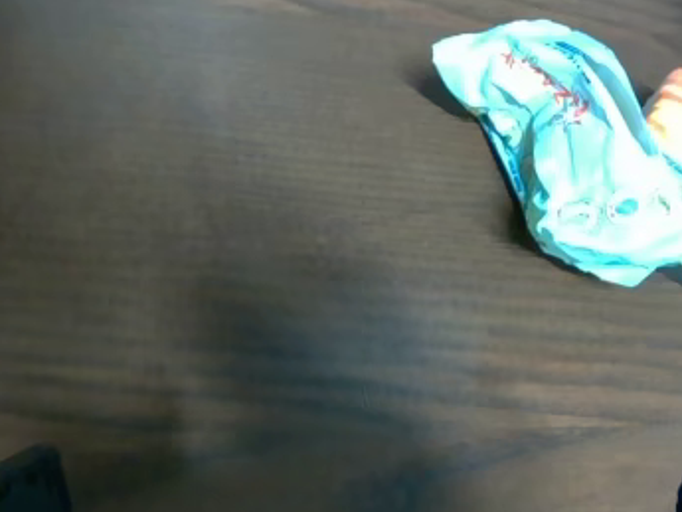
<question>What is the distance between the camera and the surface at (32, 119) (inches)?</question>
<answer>About 8.8 in</answer>
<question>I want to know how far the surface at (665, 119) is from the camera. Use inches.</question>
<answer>About 9.0 in</answer>
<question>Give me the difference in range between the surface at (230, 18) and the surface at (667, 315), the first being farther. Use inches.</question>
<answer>About 1.5 in</answer>
